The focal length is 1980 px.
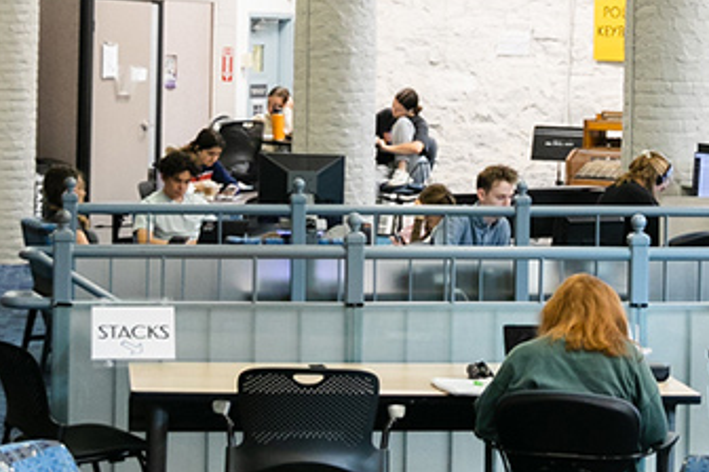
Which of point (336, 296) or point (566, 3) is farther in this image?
point (566, 3)

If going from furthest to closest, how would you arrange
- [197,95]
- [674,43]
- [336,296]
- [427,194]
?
[197,95]
[674,43]
[427,194]
[336,296]

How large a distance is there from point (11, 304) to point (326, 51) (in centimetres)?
745

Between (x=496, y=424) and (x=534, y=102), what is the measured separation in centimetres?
1453

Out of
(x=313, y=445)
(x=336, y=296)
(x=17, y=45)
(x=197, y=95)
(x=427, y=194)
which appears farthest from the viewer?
(x=197, y=95)

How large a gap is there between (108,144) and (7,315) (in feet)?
18.6

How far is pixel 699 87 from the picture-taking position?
1403cm

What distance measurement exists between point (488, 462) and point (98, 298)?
1.58 m

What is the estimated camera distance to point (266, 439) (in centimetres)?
625

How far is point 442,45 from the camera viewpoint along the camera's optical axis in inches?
806

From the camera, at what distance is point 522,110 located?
66.6 feet

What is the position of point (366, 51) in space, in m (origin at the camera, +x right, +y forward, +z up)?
(0.08, 14.12, 1.31)

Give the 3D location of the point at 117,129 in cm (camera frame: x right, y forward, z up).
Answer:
(-228, 1911, 102)

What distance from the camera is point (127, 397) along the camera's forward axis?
7070 millimetres

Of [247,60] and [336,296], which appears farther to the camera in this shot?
[247,60]

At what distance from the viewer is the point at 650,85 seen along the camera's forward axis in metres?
14.1

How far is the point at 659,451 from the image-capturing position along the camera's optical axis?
627 centimetres

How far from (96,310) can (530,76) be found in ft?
45.9

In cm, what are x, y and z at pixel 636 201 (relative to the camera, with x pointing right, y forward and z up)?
(157, 1098, 19)

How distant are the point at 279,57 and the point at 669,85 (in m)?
8.03

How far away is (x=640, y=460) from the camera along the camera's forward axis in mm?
6033

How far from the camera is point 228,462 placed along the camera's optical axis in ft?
20.6

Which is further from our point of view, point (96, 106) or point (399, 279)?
point (96, 106)
